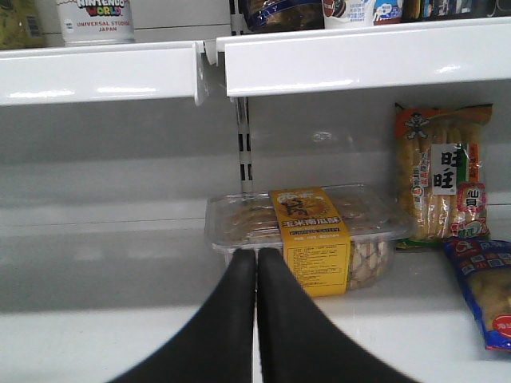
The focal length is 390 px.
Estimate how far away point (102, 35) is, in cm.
28.8
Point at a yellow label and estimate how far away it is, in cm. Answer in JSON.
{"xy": [316, 239], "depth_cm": 42.5}
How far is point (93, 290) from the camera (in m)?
0.522
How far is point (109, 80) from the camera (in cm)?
23.3
